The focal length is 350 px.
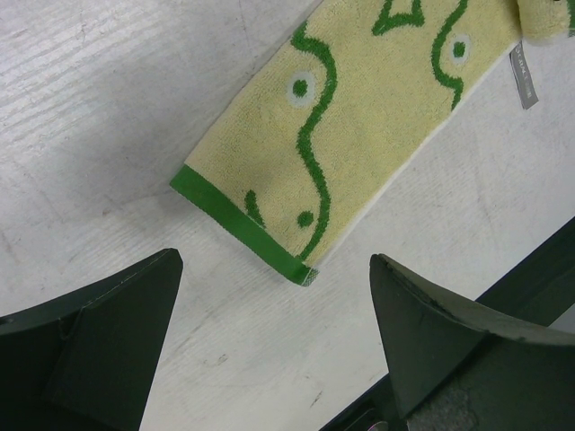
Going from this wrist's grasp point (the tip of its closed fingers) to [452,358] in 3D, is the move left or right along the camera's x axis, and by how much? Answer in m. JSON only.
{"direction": "right", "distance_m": 0.041}

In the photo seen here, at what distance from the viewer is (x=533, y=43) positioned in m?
0.25

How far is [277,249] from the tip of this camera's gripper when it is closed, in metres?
0.08

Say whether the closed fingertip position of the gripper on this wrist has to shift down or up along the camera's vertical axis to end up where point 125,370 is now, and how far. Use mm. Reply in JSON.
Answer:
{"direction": "down", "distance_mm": 27}

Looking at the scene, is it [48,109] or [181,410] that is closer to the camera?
[48,109]

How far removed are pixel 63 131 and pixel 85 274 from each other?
7.7cm

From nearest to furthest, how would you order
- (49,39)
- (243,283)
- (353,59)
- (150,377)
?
(150,377), (49,39), (353,59), (243,283)

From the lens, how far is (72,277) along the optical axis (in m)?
0.19

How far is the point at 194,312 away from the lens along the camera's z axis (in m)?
0.23

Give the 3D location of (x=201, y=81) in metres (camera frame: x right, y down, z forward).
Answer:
(-0.044, -0.073, 0.185)

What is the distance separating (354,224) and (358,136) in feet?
0.21

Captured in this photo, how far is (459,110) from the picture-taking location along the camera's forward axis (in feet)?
0.86

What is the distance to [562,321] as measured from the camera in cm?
44.1

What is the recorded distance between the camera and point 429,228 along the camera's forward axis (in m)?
0.29

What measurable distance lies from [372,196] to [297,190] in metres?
0.06

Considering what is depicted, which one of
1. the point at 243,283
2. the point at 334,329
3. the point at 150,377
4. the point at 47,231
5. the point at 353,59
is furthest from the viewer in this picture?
the point at 334,329

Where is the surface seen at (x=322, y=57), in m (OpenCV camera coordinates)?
(0.022, -0.095, 0.205)

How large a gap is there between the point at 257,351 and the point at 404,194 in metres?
0.16

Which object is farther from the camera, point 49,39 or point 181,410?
point 181,410

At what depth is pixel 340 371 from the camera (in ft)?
1.00

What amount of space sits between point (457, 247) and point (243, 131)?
0.729 feet

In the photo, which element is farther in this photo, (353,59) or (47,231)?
(353,59)

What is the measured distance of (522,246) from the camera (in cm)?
35.2

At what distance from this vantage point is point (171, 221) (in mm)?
203

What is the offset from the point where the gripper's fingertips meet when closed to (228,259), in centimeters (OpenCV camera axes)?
(-3.1, 0.9, 7.6)

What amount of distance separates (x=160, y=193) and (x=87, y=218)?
39mm

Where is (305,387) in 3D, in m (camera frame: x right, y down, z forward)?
(0.017, 0.140, 0.293)
